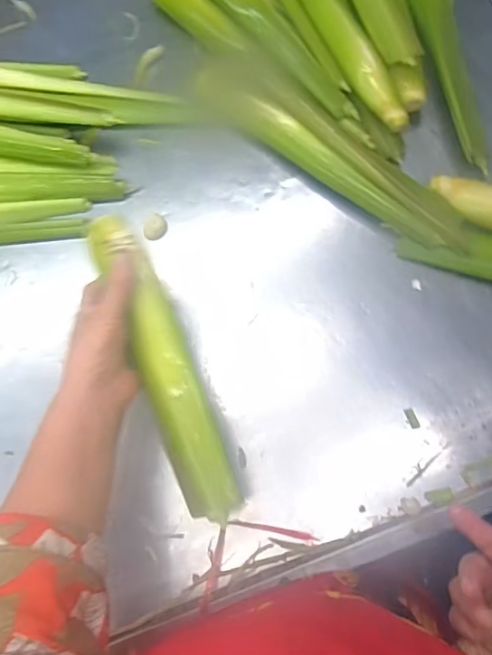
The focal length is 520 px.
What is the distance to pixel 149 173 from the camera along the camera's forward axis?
59.7cm

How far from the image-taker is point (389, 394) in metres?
0.515

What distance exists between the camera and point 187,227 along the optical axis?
1.861ft

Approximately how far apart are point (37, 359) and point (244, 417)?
0.219 m

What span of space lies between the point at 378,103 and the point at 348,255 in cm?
16.5

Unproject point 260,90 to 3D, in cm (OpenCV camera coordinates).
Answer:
(1.8, -26.6, 59.0)

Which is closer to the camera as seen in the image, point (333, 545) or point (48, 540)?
point (48, 540)

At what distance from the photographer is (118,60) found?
0.628 metres

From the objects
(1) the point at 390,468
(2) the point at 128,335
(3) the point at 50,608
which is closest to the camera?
(3) the point at 50,608

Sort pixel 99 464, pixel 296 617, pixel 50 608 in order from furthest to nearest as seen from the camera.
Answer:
pixel 99 464
pixel 50 608
pixel 296 617

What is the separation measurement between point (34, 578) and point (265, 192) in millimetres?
422

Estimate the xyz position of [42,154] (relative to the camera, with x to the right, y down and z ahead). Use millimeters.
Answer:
(-208, -178, 552)

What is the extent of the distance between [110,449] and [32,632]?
127mm

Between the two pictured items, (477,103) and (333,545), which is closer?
(333,545)

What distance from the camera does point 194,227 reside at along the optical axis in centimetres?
56.7

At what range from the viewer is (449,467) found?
1.599 ft

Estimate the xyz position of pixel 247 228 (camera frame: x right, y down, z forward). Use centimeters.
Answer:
(0.2, -10.7, 56.5)

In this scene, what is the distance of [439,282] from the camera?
53.7 centimetres

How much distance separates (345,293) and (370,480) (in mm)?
192

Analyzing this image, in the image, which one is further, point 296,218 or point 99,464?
point 296,218

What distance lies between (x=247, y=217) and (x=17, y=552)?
0.381 meters

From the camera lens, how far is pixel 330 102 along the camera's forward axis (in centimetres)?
57.7

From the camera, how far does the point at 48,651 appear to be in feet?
1.011
